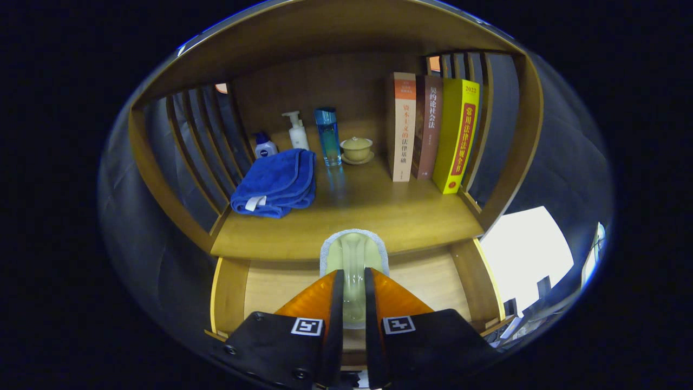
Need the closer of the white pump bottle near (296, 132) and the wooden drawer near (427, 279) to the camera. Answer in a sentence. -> Looking at the white pump bottle near (296, 132) and the wooden drawer near (427, 279), the camera sits closer to the wooden drawer.
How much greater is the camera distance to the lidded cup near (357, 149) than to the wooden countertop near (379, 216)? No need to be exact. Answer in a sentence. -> The lidded cup near (357, 149) sits deeper in the scene than the wooden countertop near (379, 216), by 4 inches.
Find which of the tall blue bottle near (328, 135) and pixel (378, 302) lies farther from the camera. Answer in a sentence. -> When the tall blue bottle near (328, 135) and pixel (378, 302) are compared by camera distance, the farther is the tall blue bottle near (328, 135).
